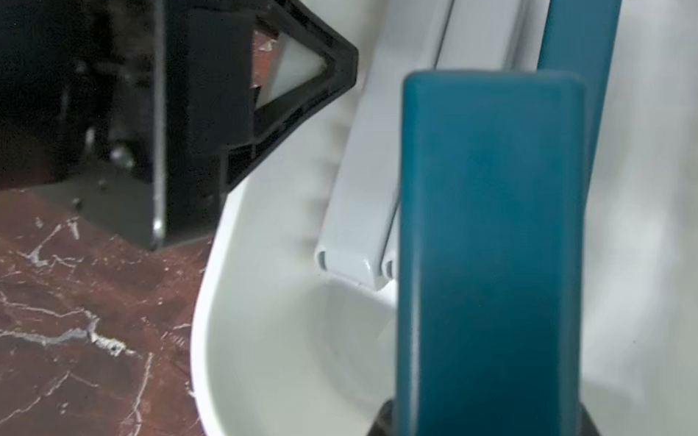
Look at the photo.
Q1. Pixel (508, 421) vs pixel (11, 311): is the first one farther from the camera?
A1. no

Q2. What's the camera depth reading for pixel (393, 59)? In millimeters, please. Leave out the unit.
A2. 191

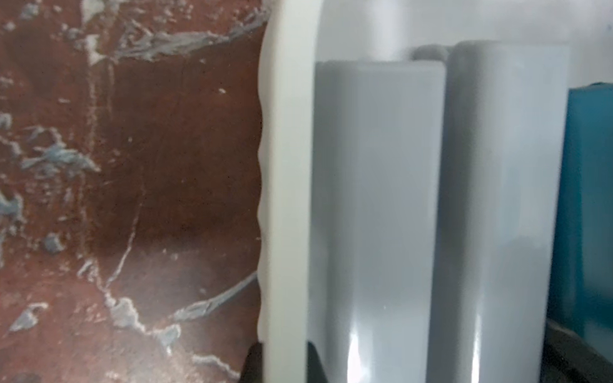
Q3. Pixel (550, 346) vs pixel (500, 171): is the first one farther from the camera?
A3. yes

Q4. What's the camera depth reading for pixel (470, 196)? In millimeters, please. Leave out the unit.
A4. 107

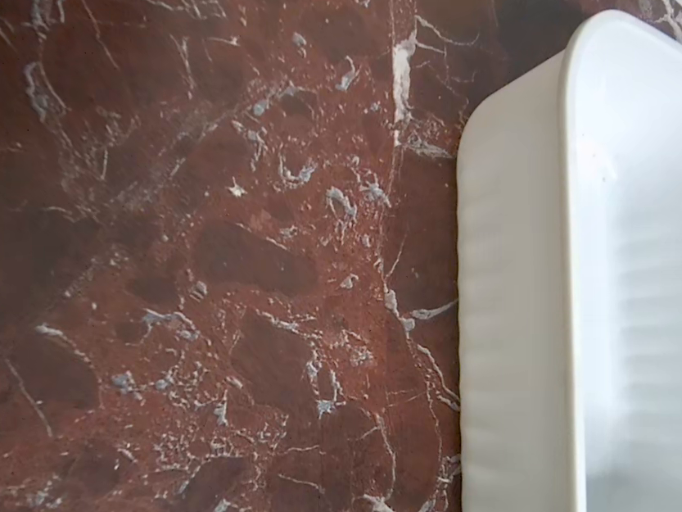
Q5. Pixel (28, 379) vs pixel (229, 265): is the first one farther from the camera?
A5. no

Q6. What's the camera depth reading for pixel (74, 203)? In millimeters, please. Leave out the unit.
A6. 168

